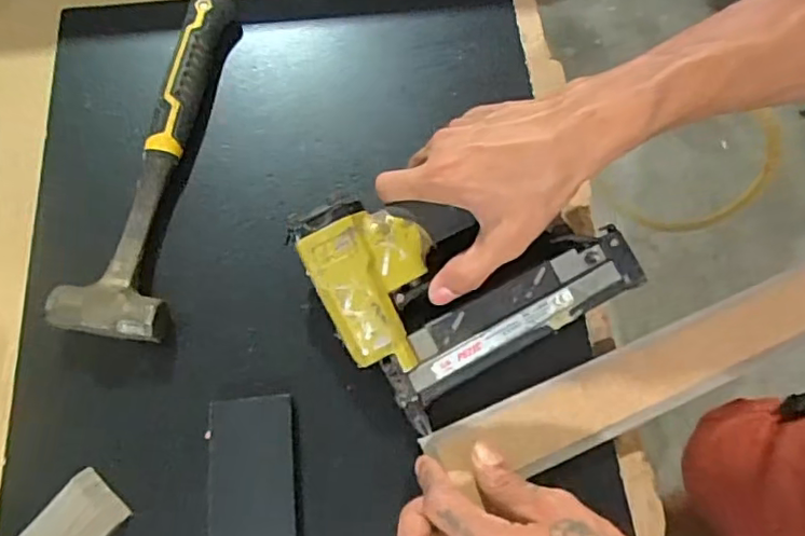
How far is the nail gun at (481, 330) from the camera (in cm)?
41.6
